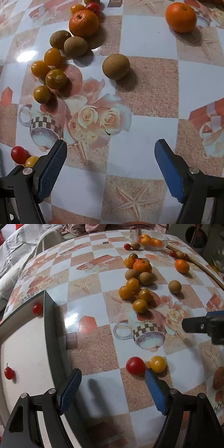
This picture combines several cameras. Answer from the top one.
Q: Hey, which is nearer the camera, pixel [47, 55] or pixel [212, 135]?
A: pixel [212, 135]
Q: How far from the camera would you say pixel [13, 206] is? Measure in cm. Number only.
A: 15.4
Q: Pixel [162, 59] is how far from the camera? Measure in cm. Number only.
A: 14.0
